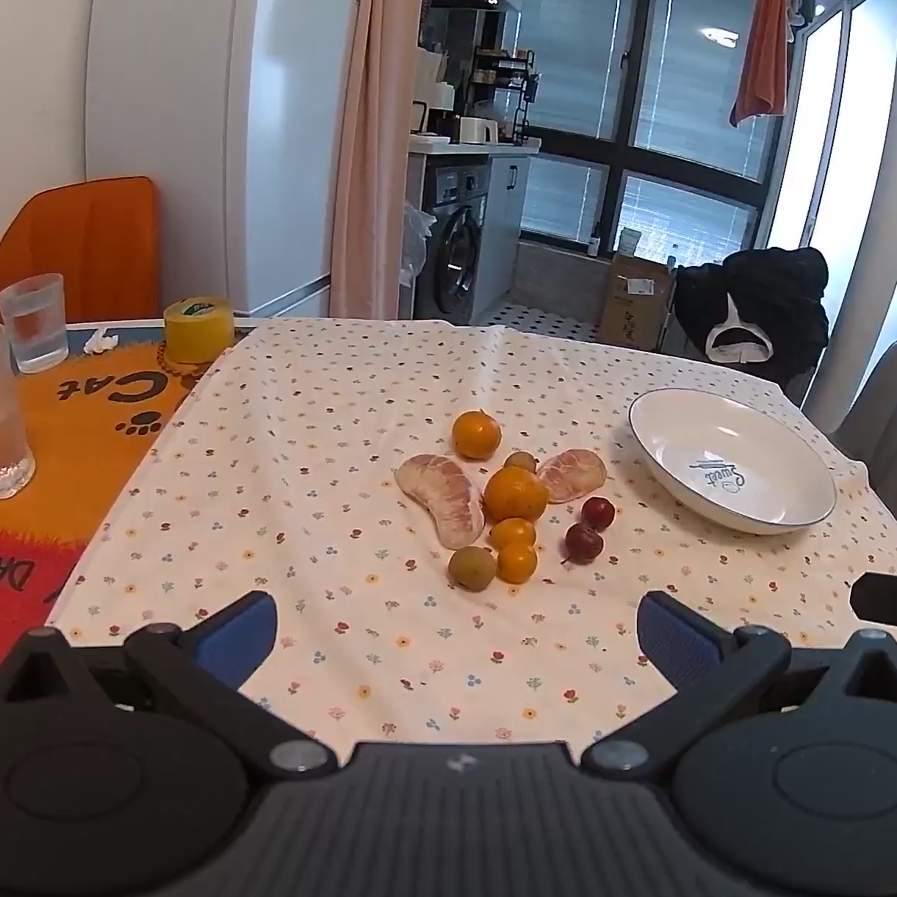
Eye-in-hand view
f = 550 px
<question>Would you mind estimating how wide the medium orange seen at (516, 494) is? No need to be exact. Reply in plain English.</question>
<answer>It's about 4 centimetres across.</answer>
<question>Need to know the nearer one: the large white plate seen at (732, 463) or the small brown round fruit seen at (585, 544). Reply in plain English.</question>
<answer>The small brown round fruit, it seems.</answer>
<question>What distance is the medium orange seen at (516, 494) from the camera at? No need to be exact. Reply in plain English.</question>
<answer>It's roughly 36 centimetres from the lens.</answer>
